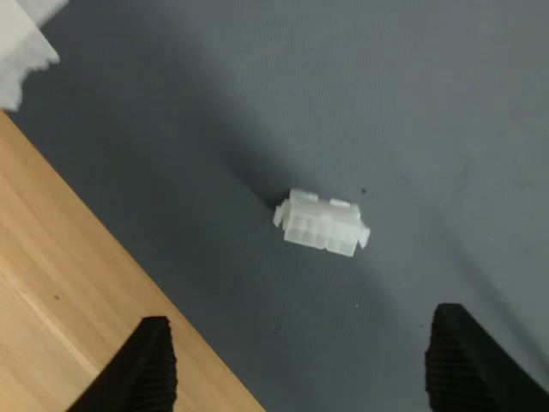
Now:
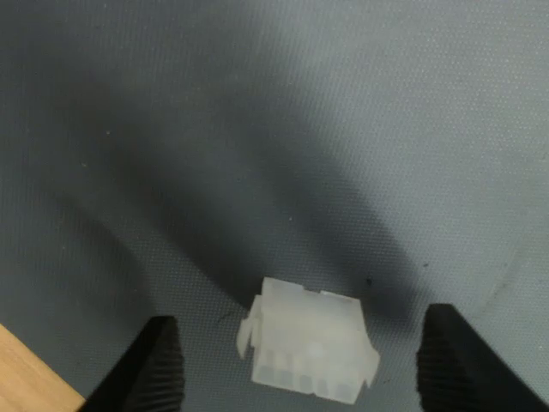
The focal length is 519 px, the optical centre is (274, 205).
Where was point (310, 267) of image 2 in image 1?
[322, 181]
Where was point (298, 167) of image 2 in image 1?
[313, 108]
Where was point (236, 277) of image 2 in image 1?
[272, 190]
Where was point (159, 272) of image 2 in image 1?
[219, 188]
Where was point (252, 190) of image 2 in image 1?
[283, 125]
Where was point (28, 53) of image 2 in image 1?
[143, 37]
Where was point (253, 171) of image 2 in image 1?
[283, 112]
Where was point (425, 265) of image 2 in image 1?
[402, 177]
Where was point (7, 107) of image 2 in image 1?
[127, 73]
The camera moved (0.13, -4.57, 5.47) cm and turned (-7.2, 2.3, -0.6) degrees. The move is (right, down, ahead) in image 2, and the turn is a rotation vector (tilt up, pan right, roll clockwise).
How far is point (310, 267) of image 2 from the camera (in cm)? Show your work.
Match in image 1: (322, 181)
Lens distortion: small
Without the rotation = (322, 181) rotated by (7.2, -2.3, 0.6) degrees = (302, 115)
Shift in y = 115 − 267 = -152 px
Pixels from centre = 115 − 205 = -90 px
Depth = (focal length × move down − pixels from centre × move ahead) / shift = (519 × (-4.57) − (-90) × 5.47) / (-152) = (-2371.83 − (-492.3)) / (-152) = -1879.53 / (-152) = 12.4 cm
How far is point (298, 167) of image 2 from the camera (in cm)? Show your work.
Match in image 1: (313, 108)
Lens distortion: small
Without the rotation = (313, 108) rotated by (7.2, -2.3, 0.6) degrees = (294, 39)
Shift in y = 39 − 167 = -128 px
Pixels from centre = 39 − 205 = -166 px
Depth = (focal length × move down − pixels from centre × move ahead) / shift = (519 × (-4.57) − (-166) × 5.47) / (-128) = (-2371.83 − (-908.02)) / (-128) = -1463.81 / (-128) = 11.4 cm
